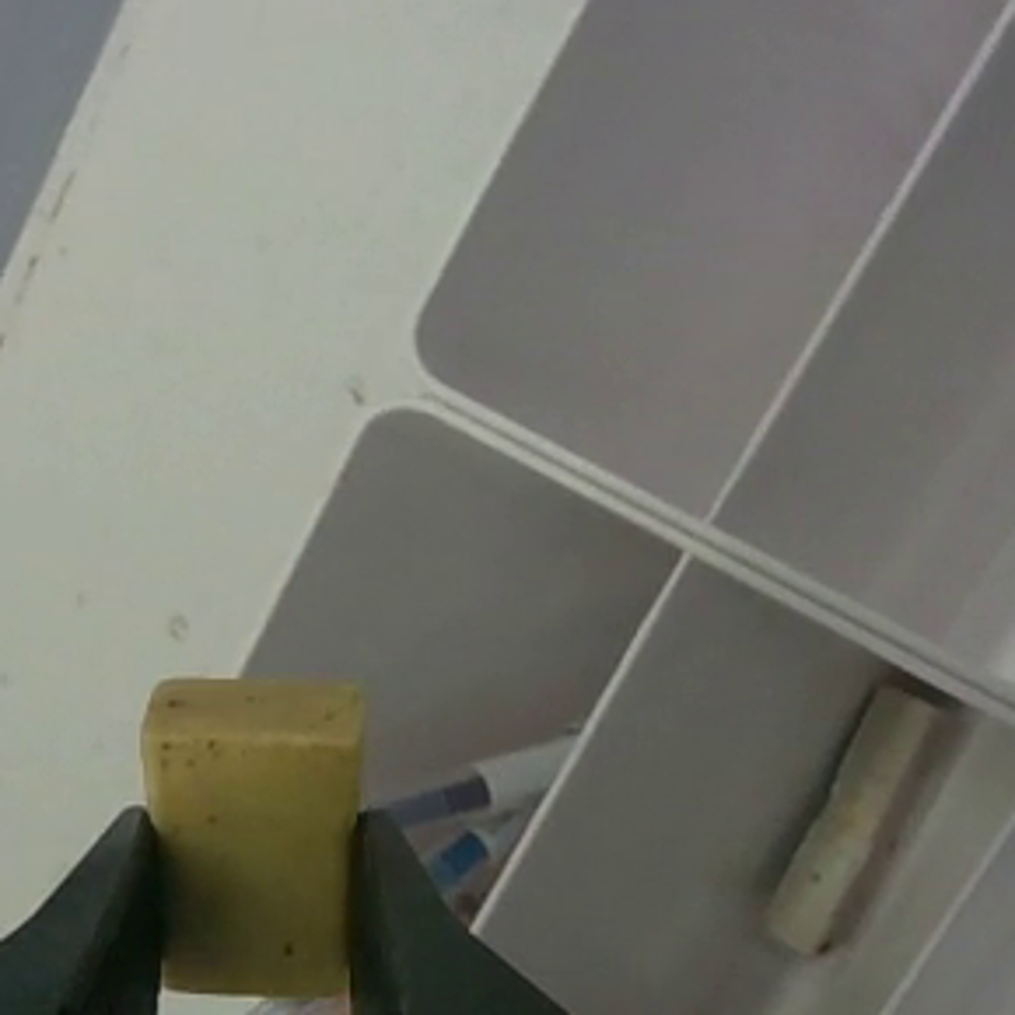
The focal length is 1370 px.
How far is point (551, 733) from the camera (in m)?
0.262
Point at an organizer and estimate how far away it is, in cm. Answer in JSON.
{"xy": [925, 299], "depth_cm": 19.6}
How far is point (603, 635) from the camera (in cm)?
26.1
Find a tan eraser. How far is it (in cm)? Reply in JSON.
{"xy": [250, 761], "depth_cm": 13.3}
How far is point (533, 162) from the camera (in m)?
0.197
